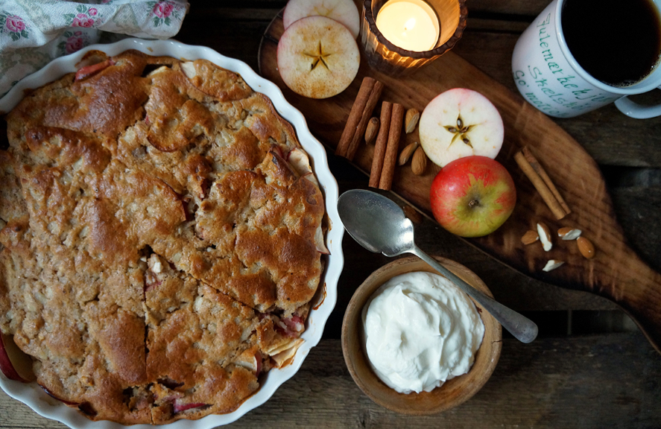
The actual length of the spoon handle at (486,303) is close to twelve centimetres.
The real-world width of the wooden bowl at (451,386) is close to thirteen centimetres.
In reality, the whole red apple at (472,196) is seven centimetres wide.
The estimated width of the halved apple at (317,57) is seven centimetres.
